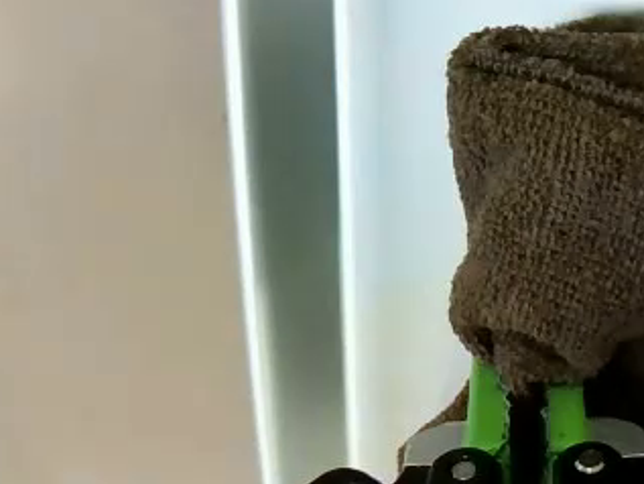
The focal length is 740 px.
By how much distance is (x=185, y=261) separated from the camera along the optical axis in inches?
10.37

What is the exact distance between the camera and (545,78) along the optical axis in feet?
0.397

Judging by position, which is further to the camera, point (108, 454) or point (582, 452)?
point (108, 454)

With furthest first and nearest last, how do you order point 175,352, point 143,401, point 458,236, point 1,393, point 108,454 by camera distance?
point 1,393
point 108,454
point 143,401
point 175,352
point 458,236

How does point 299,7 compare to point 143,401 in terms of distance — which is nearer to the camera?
point 299,7

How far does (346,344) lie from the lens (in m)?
0.218

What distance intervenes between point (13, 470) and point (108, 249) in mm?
323

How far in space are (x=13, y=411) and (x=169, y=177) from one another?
0.992ft

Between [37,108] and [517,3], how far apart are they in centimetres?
23.6

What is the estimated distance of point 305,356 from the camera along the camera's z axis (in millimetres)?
217

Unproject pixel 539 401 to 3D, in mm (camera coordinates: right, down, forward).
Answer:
(37, 28, 122)

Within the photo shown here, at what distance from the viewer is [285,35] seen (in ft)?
0.599

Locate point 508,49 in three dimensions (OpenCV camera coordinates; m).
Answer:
(0.034, -0.034, 0.127)

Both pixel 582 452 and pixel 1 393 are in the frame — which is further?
pixel 1 393

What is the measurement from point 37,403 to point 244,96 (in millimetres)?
317

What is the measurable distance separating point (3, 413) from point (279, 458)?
35.0 centimetres

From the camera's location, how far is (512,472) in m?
0.121

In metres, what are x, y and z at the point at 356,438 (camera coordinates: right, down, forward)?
(0.010, 0.062, 0.228)

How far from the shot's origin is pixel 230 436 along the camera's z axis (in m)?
0.280

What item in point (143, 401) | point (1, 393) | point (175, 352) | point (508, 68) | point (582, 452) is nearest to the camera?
point (582, 452)

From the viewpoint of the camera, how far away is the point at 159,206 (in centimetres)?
26.4

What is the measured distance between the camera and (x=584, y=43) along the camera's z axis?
0.120m

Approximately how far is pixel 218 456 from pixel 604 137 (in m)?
0.223
